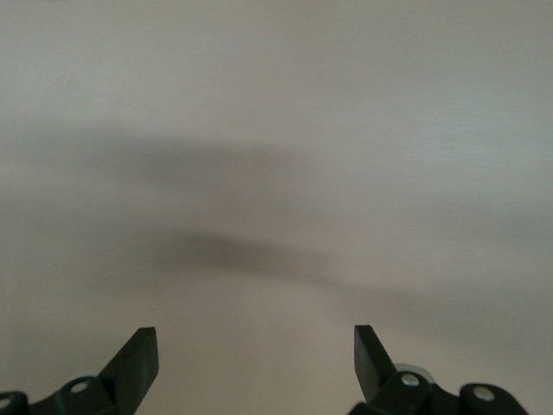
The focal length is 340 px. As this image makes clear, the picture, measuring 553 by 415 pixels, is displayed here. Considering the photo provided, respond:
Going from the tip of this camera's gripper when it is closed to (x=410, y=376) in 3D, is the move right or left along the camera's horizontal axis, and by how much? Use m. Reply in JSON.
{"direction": "right", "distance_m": 0.052}

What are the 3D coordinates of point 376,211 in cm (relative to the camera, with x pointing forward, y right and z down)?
(26.9, 7.9, 0.2)

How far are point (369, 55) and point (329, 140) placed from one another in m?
0.07

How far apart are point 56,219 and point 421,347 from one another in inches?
13.26

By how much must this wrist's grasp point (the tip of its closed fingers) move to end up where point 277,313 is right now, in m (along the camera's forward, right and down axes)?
(0.126, 0.010, 0.031)

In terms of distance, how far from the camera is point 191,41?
0.850ft

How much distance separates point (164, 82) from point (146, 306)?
19.4 cm

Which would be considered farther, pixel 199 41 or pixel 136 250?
pixel 136 250

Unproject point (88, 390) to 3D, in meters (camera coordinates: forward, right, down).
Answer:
(0.101, -0.058, 0.055)

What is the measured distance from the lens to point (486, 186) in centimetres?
25.9

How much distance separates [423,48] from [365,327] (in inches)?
8.29

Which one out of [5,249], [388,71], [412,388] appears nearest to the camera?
[412,388]

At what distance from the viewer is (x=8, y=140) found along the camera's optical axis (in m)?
0.28

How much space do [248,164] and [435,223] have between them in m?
0.16

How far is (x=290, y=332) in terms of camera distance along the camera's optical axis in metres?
0.29

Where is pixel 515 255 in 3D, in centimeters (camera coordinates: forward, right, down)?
(26.5, 19.0, 3.7)

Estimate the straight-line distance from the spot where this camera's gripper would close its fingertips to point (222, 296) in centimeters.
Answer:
13.4

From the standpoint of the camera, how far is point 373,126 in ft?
0.85

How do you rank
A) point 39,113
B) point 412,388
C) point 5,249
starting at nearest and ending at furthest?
point 412,388 < point 39,113 < point 5,249

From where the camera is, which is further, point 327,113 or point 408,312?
point 408,312

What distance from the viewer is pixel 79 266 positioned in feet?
0.98

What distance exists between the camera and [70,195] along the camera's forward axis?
11.34 inches

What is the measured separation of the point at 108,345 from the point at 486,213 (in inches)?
13.76

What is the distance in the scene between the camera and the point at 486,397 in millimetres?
93

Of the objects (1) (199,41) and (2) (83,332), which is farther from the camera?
(2) (83,332)

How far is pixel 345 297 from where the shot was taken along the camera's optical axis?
28.3 cm

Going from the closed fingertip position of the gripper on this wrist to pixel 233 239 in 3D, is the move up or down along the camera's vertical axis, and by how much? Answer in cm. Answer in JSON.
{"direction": "up", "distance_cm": 3.4}
